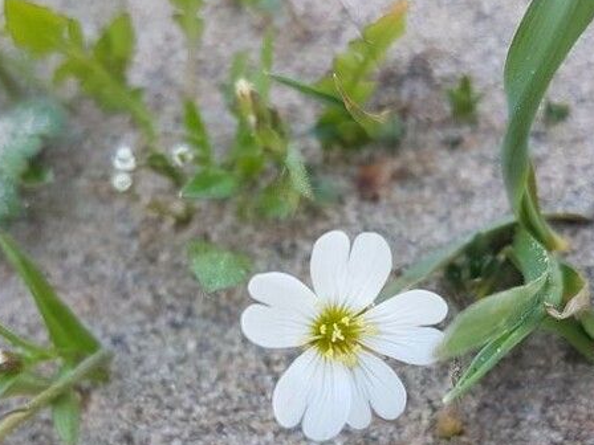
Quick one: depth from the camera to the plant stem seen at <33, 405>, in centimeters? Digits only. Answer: 13.9
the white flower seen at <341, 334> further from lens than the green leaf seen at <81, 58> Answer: No
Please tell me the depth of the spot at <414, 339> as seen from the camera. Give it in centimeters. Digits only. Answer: 12.7
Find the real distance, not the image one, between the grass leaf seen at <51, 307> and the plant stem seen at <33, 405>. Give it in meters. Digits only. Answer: 0.010
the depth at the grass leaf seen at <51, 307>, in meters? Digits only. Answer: 0.140
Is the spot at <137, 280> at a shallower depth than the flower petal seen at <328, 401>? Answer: No
